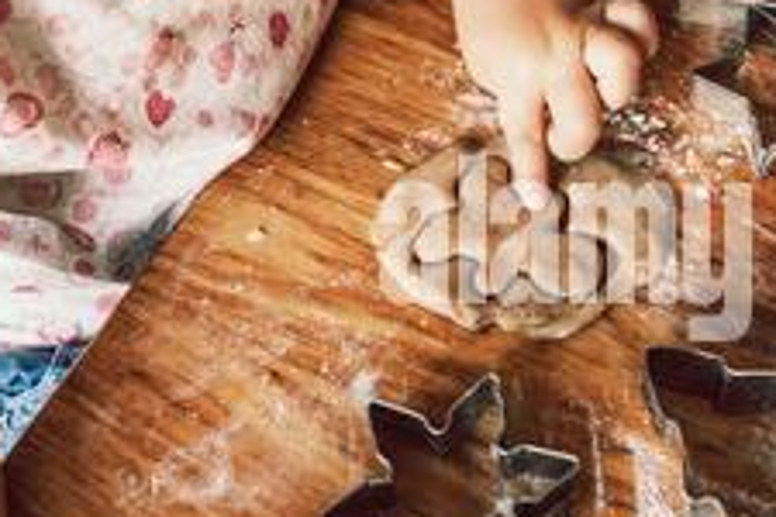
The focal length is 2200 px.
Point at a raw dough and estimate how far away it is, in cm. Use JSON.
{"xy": [519, 246], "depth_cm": 70.8}
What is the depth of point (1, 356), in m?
0.816
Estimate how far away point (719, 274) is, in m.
0.707
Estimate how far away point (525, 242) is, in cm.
70.9
